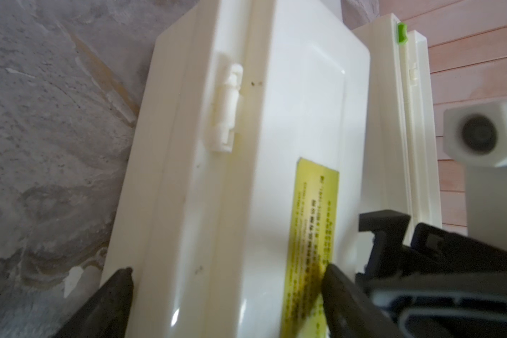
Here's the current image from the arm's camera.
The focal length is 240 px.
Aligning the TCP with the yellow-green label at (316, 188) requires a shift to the right.
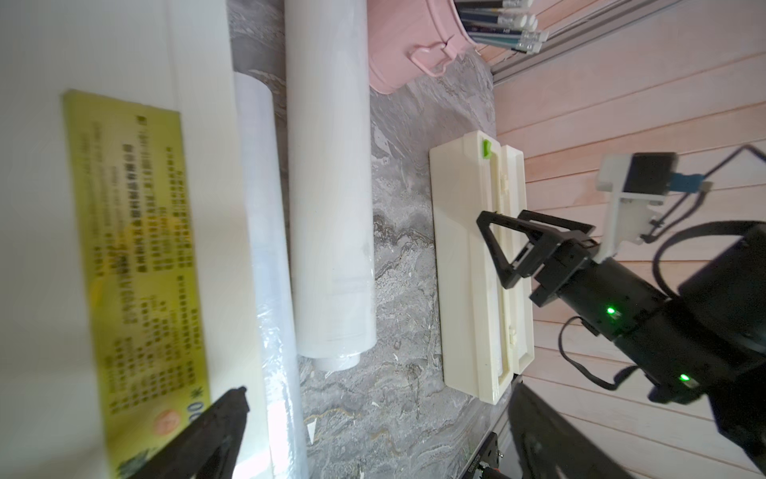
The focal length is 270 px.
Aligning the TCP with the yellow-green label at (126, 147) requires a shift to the left.
